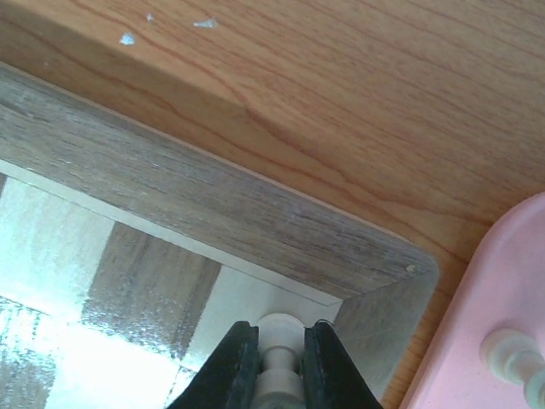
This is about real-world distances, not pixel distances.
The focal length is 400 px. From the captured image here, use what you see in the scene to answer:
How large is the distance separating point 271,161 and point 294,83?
0.082 ft

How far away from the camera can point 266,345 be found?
0.305 feet

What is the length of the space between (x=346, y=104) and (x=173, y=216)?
0.206ft

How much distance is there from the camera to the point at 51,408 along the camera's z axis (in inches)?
4.27

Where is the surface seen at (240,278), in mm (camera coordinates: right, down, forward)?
(-8, 20, 104)

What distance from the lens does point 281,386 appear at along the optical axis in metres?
0.077

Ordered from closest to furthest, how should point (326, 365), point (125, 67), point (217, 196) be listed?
point (326, 365)
point (217, 196)
point (125, 67)

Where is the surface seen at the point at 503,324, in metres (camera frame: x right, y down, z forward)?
(0.076, 0.040, 0.128)

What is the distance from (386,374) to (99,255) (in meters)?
0.083

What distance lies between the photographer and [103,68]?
122 millimetres

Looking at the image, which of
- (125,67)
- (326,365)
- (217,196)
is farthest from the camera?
(125,67)

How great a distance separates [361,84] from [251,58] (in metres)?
0.035

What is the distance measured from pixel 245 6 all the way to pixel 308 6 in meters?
0.019

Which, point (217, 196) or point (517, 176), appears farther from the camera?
point (517, 176)

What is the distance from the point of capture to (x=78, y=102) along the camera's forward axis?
0.100 m

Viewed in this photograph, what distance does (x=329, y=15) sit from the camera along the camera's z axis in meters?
0.120

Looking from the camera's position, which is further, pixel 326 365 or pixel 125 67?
pixel 125 67

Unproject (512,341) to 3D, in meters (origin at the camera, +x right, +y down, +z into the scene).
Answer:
(0.076, 0.043, 0.123)

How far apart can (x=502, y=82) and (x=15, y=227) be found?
0.481 feet

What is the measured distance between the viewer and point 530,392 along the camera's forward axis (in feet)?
0.347

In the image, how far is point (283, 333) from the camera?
9.7cm

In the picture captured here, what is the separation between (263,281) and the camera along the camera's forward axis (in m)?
0.104

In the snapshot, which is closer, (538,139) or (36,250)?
(36,250)
